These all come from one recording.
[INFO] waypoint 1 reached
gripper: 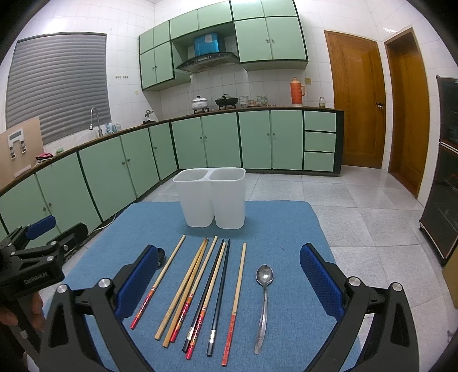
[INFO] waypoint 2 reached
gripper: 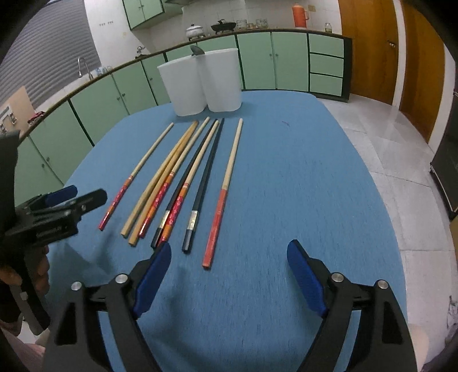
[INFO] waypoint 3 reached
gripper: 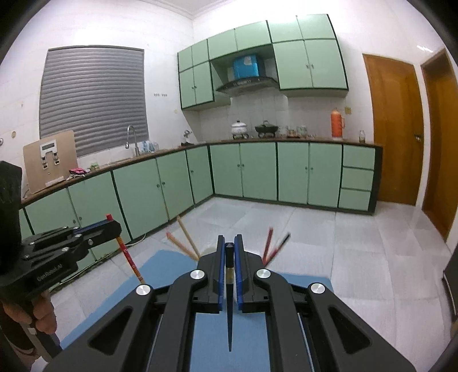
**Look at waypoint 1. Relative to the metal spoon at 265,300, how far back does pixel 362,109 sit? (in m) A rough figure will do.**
1.5

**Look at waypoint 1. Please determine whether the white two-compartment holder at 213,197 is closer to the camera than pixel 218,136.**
Yep.

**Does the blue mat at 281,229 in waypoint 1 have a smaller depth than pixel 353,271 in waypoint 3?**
Yep.

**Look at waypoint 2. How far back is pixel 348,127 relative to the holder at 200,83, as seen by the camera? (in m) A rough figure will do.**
0.8

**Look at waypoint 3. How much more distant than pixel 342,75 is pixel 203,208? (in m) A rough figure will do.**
1.0

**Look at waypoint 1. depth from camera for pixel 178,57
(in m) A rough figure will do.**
1.9

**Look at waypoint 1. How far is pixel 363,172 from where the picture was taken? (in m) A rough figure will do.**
1.9

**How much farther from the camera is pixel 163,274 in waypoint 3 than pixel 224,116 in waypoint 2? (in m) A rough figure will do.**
0.2

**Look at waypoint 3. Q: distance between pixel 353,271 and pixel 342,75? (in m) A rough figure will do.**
1.9

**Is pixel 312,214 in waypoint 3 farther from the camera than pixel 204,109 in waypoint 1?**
Nope.

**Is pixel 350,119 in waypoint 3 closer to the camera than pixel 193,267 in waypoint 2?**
Nope.

